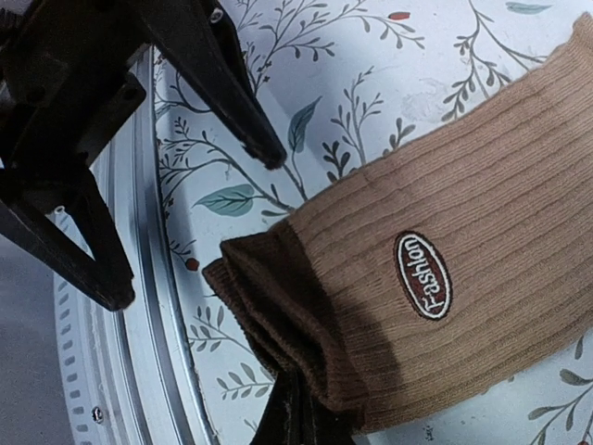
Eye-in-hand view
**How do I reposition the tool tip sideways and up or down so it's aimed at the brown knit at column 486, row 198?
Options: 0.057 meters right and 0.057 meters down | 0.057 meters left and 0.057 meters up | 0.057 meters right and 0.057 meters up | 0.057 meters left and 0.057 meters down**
0.057 meters right and 0.057 meters up

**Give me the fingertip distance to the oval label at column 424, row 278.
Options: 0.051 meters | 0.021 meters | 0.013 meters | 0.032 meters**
0.051 meters

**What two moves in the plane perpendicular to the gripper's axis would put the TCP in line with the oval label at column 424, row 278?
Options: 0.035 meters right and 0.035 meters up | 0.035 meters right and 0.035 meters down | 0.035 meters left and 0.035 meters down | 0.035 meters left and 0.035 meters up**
0.035 meters right and 0.035 meters up

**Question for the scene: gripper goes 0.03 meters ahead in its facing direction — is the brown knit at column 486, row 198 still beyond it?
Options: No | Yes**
No

